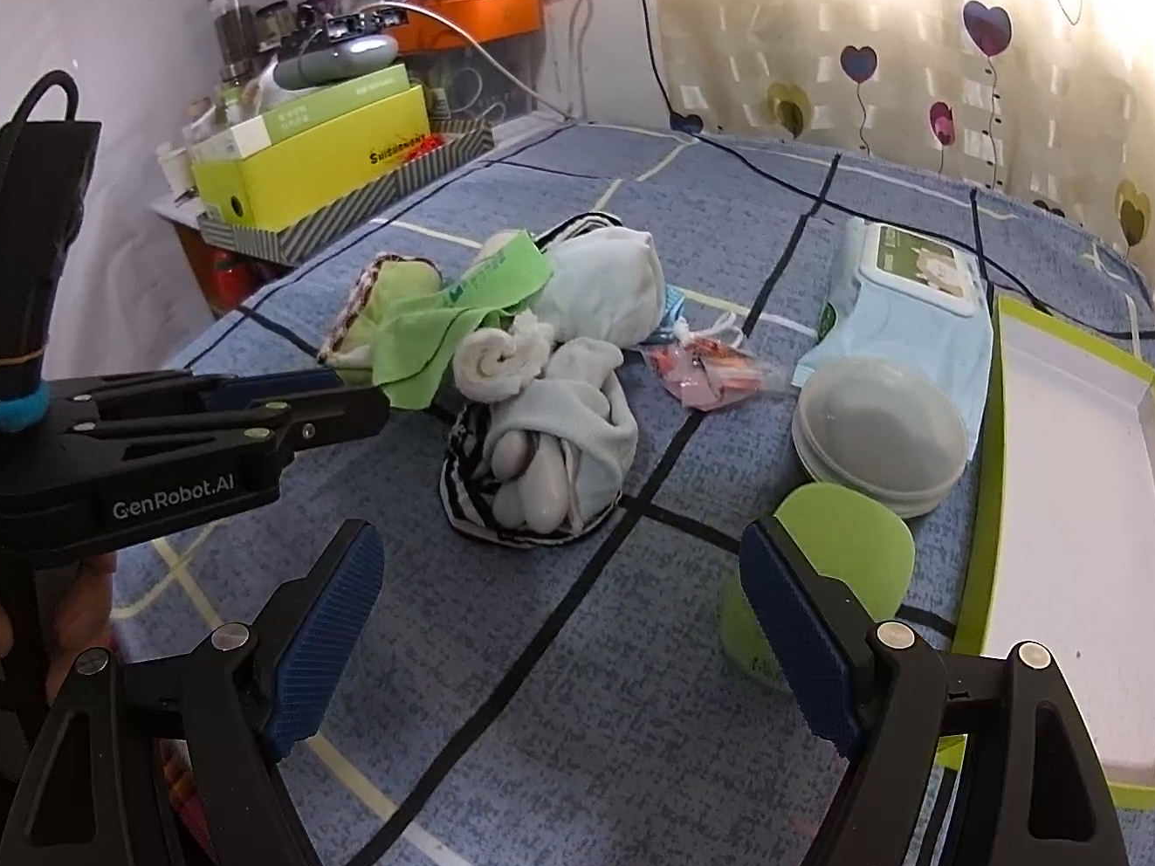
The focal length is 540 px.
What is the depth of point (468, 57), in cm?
64.1
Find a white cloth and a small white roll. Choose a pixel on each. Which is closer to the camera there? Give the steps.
White cloth: at (613, 285), depth ≈ 23.4 cm
Small white roll: at (495, 360), depth ≈ 20.2 cm
Compare the depths: 20.2 < 23.4
Closer to the camera: small white roll
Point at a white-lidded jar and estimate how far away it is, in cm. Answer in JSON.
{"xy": [875, 434], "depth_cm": 16.4}
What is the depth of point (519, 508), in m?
0.198
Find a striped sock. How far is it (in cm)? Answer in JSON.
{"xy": [473, 512], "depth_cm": 20.6}
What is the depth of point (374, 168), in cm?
57.7
